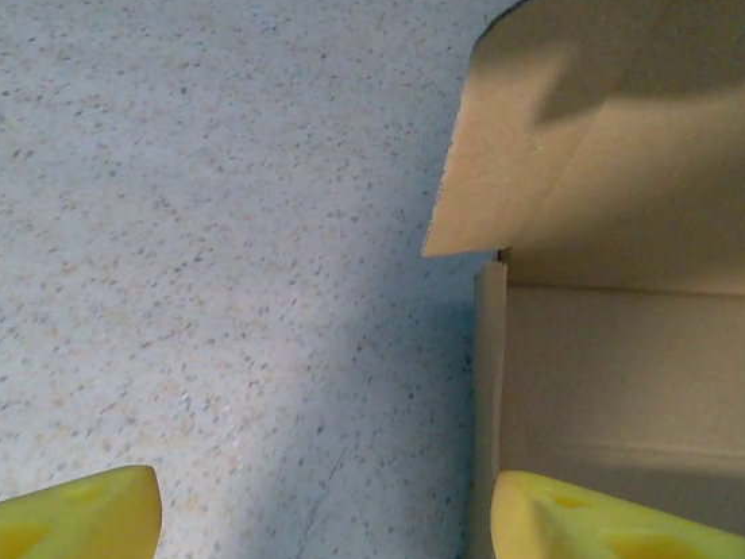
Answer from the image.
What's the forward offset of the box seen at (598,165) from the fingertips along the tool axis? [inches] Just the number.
4.5

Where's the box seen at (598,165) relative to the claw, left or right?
right

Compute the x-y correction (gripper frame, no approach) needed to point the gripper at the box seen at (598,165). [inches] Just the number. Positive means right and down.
[3.6, -1.4]

